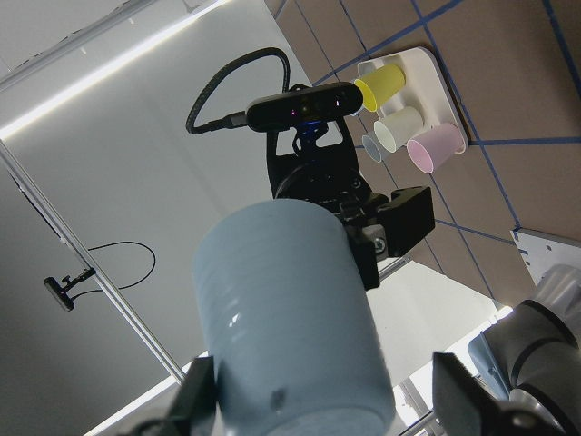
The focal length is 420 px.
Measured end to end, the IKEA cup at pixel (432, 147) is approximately 10.1 cm.
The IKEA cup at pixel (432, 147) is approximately 6.6 cm in width.
